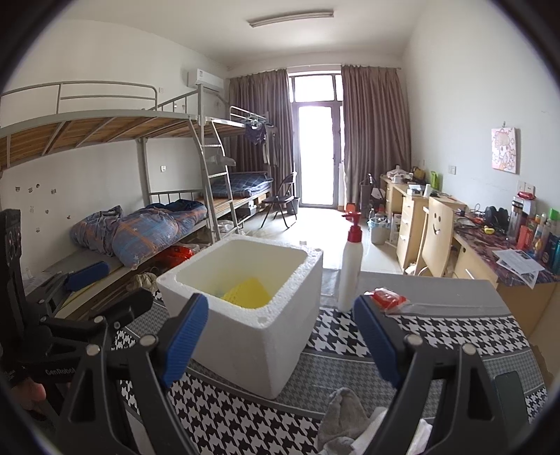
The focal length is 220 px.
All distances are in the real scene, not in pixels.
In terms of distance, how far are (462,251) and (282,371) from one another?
3.179 ft

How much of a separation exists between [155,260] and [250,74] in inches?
146.67

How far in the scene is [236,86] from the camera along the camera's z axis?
339.6cm

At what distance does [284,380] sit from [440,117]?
2764mm

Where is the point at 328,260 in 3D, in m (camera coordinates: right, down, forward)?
(0.498, 0.226, 2.174)

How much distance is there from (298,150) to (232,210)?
214.7 centimetres

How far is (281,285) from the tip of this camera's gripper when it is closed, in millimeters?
225

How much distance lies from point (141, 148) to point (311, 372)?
9.234 feet

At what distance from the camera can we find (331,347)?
1.063ft

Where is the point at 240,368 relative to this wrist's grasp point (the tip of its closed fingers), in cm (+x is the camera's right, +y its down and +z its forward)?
(-4.9, 11.8, 9.0)

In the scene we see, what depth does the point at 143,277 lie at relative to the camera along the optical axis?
1.476 meters

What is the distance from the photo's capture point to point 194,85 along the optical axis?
8.423 ft

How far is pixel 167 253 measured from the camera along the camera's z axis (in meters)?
1.816

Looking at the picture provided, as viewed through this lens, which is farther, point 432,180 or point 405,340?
point 432,180

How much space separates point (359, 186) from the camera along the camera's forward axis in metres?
3.411

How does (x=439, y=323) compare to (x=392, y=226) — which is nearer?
(x=439, y=323)

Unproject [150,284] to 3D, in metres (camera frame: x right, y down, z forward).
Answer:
(-1.067, 0.372, 1.503)

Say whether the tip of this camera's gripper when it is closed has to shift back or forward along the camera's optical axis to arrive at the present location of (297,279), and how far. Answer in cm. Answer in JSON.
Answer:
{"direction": "forward", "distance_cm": 11.5}

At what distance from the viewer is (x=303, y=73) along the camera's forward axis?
3086 mm

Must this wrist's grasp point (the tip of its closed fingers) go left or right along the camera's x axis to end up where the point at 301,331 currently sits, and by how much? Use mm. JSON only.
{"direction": "right", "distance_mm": 28}

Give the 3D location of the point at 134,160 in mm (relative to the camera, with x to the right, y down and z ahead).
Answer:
(-1734, -932, 2005)

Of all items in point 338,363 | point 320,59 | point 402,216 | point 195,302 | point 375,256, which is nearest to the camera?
point 195,302

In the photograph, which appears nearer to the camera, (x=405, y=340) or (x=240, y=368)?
(x=405, y=340)

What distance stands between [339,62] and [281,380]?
4262mm

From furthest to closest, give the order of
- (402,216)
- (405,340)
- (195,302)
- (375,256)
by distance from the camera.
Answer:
(375,256) → (402,216) → (195,302) → (405,340)

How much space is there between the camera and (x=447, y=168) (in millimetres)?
1681

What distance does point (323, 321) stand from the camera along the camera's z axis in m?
0.383
